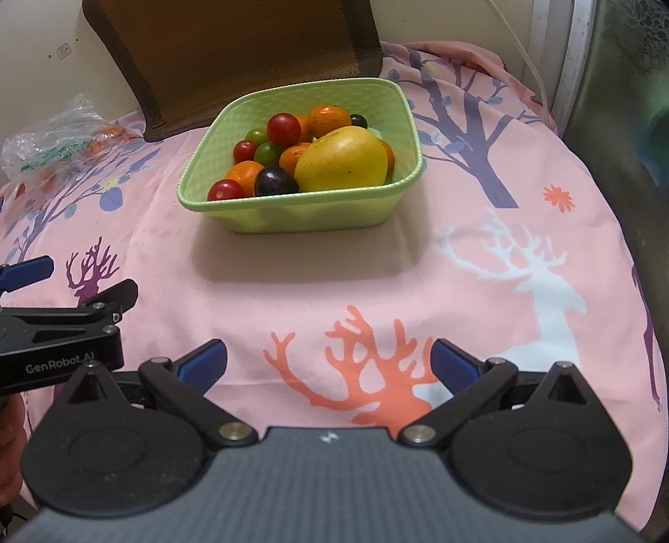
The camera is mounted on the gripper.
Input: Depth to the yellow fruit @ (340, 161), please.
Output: 18.3 cm
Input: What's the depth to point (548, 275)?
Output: 17.9 cm
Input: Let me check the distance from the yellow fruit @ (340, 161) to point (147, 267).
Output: 18.5 cm
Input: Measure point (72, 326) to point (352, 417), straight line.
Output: 14.7 cm
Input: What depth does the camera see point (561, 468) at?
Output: 3.6 cm
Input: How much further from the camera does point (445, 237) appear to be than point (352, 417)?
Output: 5.3 cm
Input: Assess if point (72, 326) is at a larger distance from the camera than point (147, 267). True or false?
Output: false
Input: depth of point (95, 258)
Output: 26.0 cm
